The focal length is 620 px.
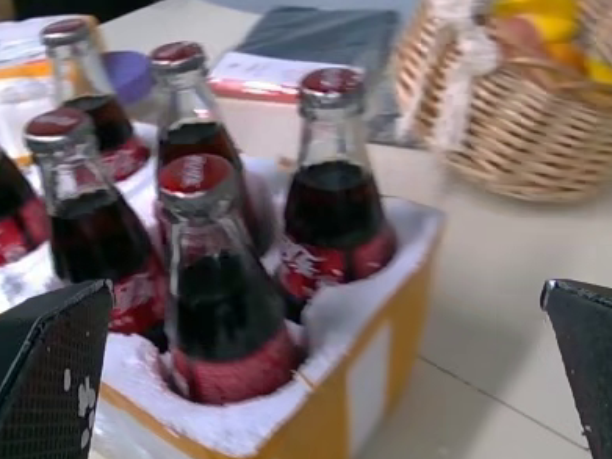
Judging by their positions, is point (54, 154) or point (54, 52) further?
point (54, 52)

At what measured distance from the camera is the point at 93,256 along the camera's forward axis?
252 millimetres

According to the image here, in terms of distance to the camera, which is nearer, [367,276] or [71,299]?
[71,299]

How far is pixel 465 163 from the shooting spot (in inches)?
17.44

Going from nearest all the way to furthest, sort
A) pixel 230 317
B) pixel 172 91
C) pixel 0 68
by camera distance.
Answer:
pixel 230 317 < pixel 172 91 < pixel 0 68

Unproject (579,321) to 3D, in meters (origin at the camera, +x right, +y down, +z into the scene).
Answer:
(0.041, 0.014, 0.096)

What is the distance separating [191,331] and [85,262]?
6.8 cm

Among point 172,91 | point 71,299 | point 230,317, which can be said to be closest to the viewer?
point 71,299

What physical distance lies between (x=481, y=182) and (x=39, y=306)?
0.41 metres

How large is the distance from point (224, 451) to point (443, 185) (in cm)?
35.3

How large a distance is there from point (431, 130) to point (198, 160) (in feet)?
0.83

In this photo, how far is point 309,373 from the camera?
0.23 meters

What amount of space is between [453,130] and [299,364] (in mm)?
244

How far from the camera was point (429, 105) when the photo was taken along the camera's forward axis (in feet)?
1.42

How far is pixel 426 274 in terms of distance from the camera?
300 mm

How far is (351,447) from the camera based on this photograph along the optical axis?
0.959 ft

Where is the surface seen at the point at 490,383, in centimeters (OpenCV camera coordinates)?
(10.1, 8.5, 34.6)

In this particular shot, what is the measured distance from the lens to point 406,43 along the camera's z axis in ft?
1.52

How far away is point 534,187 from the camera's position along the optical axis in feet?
1.50

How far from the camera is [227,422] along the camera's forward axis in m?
0.22

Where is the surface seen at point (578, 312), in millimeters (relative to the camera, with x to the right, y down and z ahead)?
(41, 13, 97)

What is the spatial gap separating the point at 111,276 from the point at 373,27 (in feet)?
1.88

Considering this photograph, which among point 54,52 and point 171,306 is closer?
point 171,306
